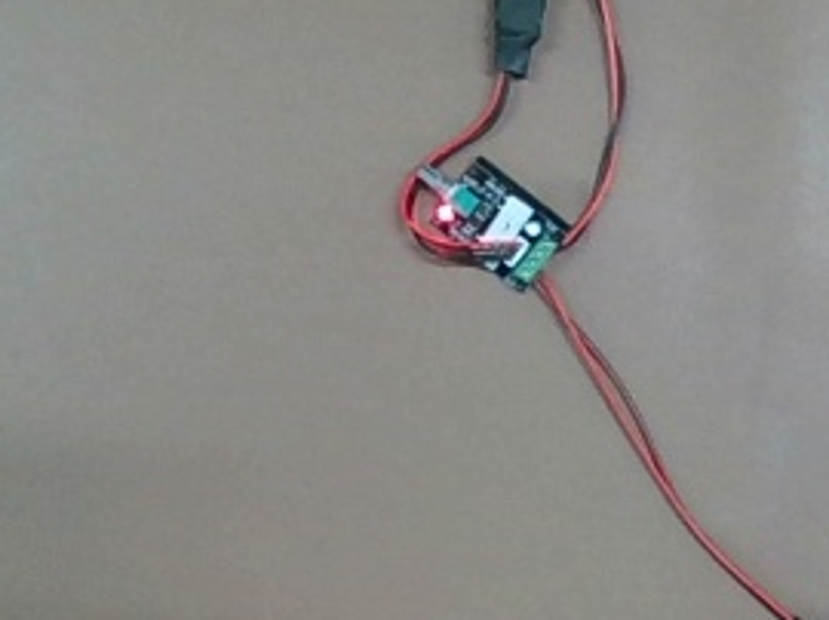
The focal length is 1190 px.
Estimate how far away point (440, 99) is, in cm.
49.6
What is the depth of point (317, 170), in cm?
49.6
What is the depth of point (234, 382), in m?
0.505
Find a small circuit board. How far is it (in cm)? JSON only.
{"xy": [489, 213], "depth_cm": 49.4}
